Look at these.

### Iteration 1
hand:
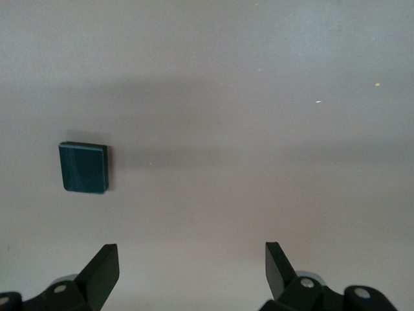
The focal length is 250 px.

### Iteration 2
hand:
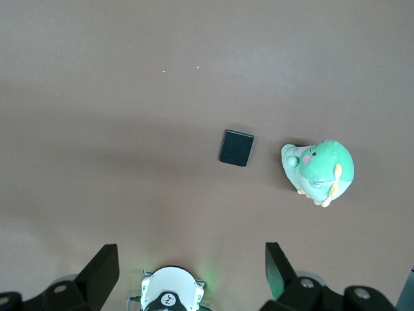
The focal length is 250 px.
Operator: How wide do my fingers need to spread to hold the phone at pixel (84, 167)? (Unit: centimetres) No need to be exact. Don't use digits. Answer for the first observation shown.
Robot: Seven centimetres
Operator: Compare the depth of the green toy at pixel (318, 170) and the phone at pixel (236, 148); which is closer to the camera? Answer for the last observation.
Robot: The green toy
